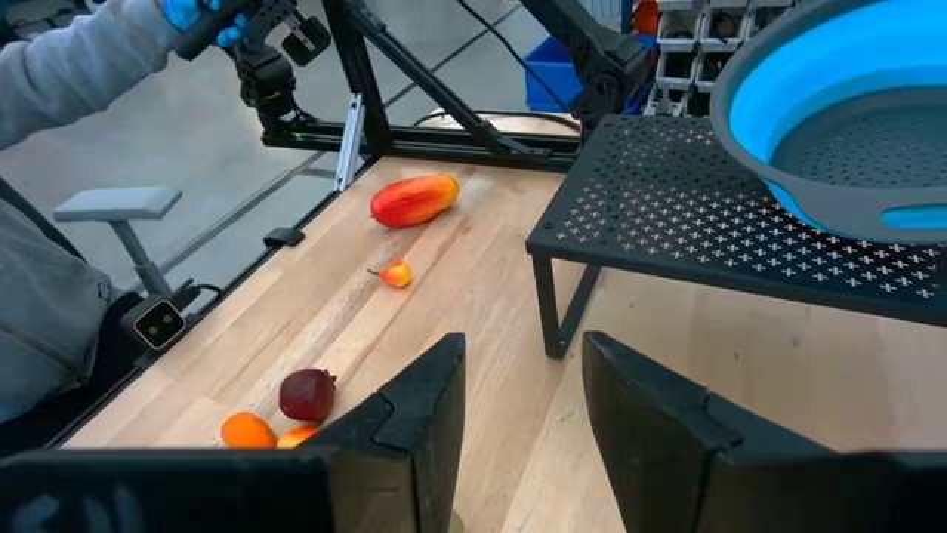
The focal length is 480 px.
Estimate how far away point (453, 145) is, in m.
0.830
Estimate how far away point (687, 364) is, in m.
0.438
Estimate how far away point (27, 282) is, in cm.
62.2
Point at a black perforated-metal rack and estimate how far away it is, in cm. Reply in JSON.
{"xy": [662, 212], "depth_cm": 37.9}
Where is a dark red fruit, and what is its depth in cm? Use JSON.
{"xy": [307, 390], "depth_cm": 42.6}
